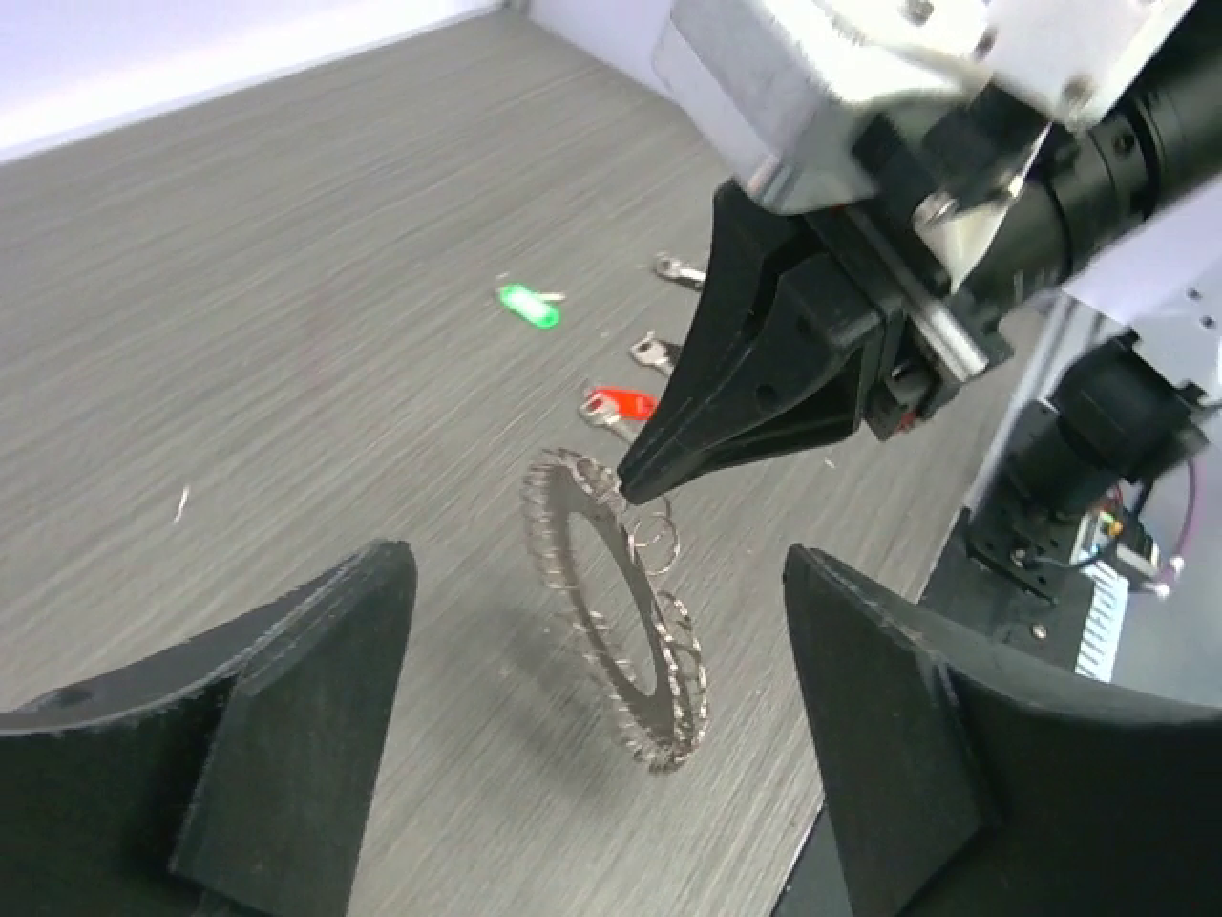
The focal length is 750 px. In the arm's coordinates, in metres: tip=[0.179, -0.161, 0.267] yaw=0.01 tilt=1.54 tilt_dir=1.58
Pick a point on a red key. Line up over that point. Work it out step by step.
Red key: at (634, 405)
Where the gripper would land: (483, 836)
Error right in the picture ≈ 0.078 m
Error up in the picture ≈ 0.282 m
Picture right, in the arm's axes = (cos(yaw), sin(yaw)) = (cos(0.01), sin(0.01)) = (1.000, 0.010)
Picture up, in the arm's axes = (-sin(yaw), cos(yaw)) = (-0.010, 1.000)
Move = error right × picture right + error up × picture up = 0.078 × (1.000, 0.010) + 0.282 × (-0.010, 1.000) = (0.075, 0.283) m
New position = tip + move = (0.179, -0.161) + (0.075, 0.283) = (0.254, 0.122) m
Distance to move = √(0.075² + 0.283²) = 0.293 m
Lined up already (within 0.02 m)? 0.293 ≥ 0.02, so no
